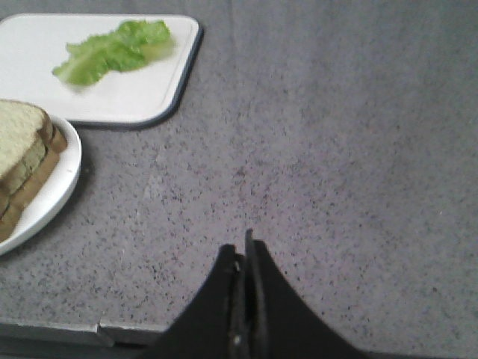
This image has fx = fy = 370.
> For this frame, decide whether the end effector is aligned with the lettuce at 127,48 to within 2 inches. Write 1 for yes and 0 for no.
0
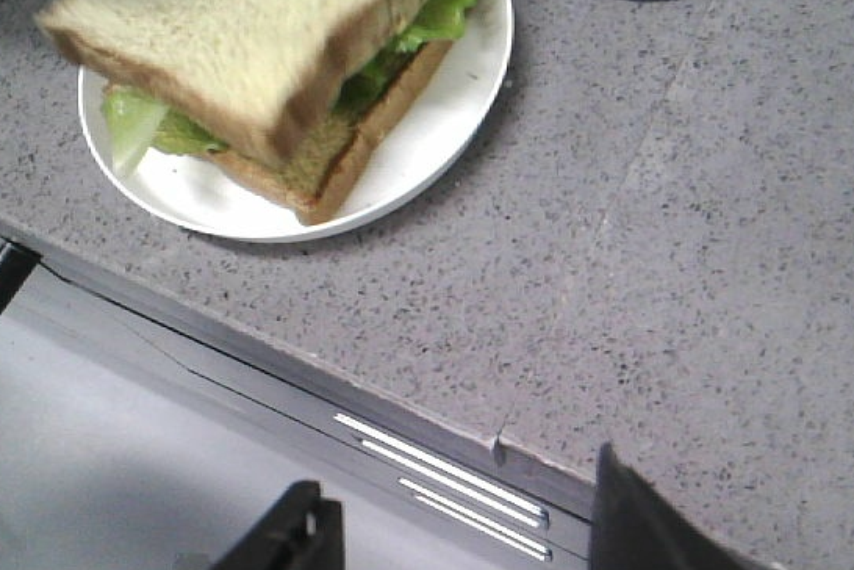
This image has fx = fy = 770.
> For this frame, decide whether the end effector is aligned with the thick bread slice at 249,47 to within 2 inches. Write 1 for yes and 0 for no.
0
